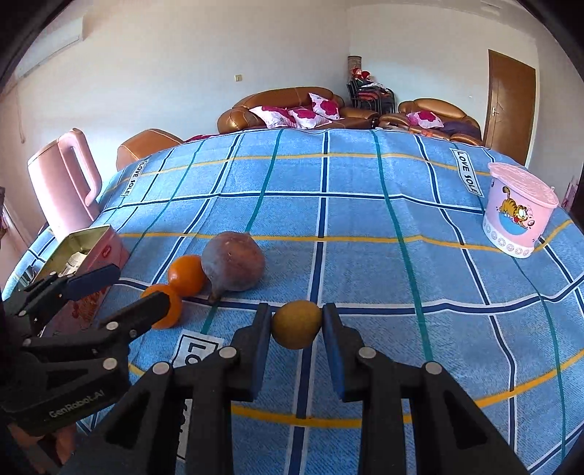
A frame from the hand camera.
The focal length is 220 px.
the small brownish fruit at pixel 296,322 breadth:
2.4 centimeters
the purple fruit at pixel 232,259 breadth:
4.6 centimeters
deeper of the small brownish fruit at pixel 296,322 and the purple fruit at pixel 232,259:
the purple fruit
